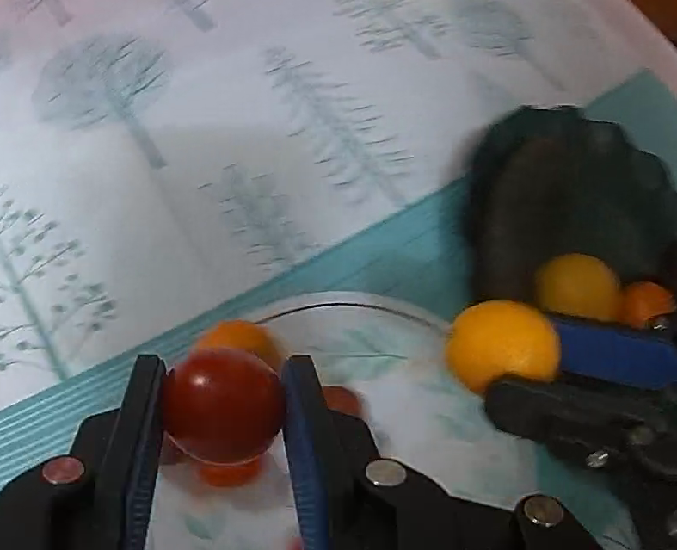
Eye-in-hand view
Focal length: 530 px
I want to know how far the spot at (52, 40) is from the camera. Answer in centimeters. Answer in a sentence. The spot at (52, 40) appears at a camera distance of 30.1 centimeters.
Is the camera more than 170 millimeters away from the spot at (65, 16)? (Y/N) Y.
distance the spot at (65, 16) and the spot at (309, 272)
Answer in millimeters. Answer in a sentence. A string stretched from the spot at (65, 16) to the spot at (309, 272) would measure 260 millimeters.
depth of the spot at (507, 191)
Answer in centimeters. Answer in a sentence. The spot at (507, 191) lies at roughly 28.3 centimeters from the camera.
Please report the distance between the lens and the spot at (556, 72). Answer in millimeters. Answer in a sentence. From the viewpoint of this photo, the spot at (556, 72) is 407 millimeters away.
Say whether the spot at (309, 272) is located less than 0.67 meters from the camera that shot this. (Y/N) Y.
